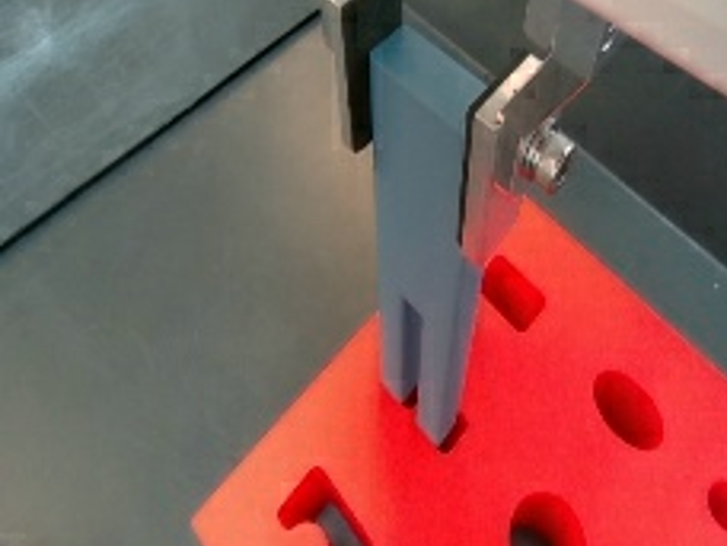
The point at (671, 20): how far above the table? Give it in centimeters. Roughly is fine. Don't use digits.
Twenty-four centimetres

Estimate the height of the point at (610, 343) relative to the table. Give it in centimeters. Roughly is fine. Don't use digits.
Five centimetres

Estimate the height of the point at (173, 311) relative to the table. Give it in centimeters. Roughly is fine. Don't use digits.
Zero centimetres

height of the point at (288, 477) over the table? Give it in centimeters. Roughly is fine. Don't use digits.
Five centimetres

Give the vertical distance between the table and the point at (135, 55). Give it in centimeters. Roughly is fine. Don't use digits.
Four centimetres

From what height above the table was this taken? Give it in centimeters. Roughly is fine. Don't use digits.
Twenty-eight centimetres

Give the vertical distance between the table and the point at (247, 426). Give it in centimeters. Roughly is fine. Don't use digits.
Zero centimetres

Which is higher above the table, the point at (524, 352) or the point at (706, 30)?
The point at (706, 30)

